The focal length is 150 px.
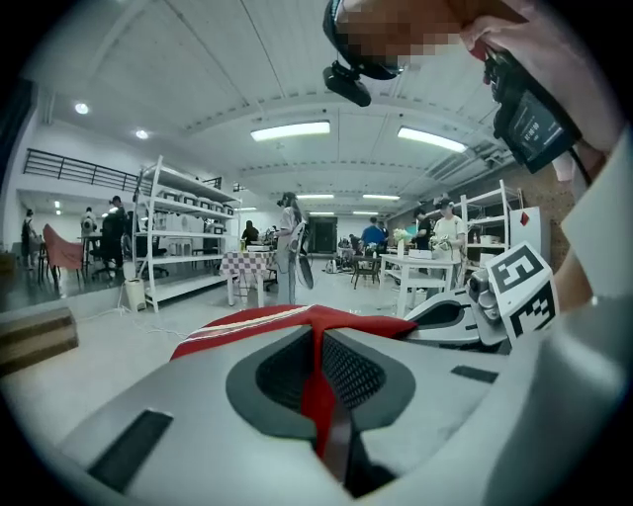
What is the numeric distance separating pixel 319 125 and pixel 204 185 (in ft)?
6.759

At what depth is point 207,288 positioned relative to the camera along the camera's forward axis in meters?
2.480

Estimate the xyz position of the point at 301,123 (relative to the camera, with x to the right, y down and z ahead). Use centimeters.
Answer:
(-19.8, -174.1, 169.9)

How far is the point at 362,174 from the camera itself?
12.151 ft

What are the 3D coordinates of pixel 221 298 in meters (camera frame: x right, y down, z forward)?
(-1.516, 0.817, 2.093)

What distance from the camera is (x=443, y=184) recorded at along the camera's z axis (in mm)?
3284

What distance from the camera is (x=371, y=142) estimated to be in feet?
8.053

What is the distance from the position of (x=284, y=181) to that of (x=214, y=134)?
7.972 ft

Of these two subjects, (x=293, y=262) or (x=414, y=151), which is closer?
(x=293, y=262)

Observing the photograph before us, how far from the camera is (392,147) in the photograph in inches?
98.30

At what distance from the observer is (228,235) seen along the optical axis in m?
2.845

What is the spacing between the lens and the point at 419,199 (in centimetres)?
437.1

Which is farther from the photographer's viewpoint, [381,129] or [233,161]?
[233,161]

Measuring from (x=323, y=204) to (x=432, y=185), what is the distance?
3594mm

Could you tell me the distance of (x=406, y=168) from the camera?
3.138m

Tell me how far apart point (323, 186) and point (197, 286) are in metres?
4.332

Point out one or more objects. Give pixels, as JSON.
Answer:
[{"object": "red fabric", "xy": [315, 395]}]

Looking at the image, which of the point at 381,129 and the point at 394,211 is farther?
the point at 394,211
